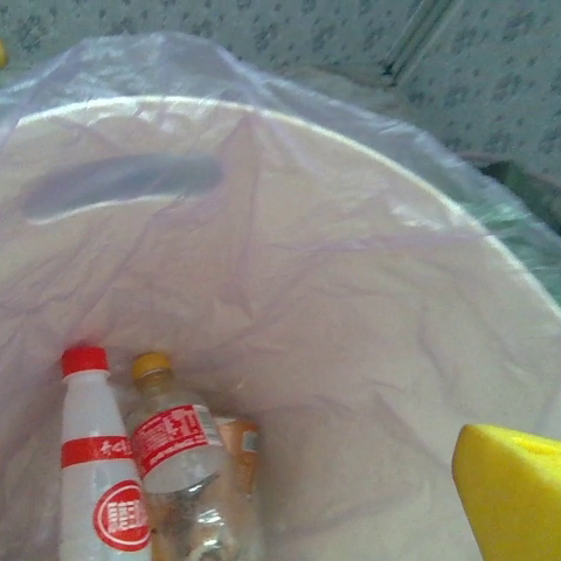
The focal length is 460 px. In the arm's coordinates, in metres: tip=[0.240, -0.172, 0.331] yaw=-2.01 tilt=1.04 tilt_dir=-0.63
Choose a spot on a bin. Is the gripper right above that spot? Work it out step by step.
Bin: at (362, 257)
Where the gripper would land: (115, 527)
Error right in the image ≈ 0.088 m
Error up in the image ≈ 0.106 m
Image right, in the arm's axes = (cos(yaw), sin(yaw)) = (cos(-2.01), sin(-2.01)) = (-0.425, -0.905)
Image up, in the arm's axes = (-sin(yaw), cos(yaw)) = (0.905, -0.425)
Move = error right × image right + error up × image up = 0.088 × (-0.425, -0.905) + 0.106 × (0.905, -0.425) = (0.059, -0.125) m
Goal = tip + move = (0.240, -0.172) + (0.059, -0.125) = (0.299, -0.297) m
Length of the move = √(0.059² + (-0.125)²) = 0.138 m
Lined up (within 0.02 m)? 0.138 ≥ 0.02, so no
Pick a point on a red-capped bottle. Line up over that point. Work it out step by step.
Red-capped bottle: at (102, 478)
Where the gripper would land: (115, 527)
Error right in the image ≈ -0.011 m
Error up in the image ≈ 0.025 m
Image right, in the arm's axes = (cos(yaw), sin(yaw)) = (cos(-2.01), sin(-2.01)) = (-0.425, -0.905)
Image up, in the arm's axes = (-sin(yaw), cos(yaw)) = (0.905, -0.425)
Move = error right × image right + error up × image up = -0.011 × (-0.425, -0.905) + 0.025 × (0.905, -0.425) = (0.027, -0.001) m
Goal = tip + move = (0.240, -0.172) + (0.027, -0.001) = (0.267, -0.173) m
Length of the move = √(0.027² + (-0.001)²) = 0.027 m
Lined up before moving (within 0.02 m)? 0.027 ≥ 0.02, so no
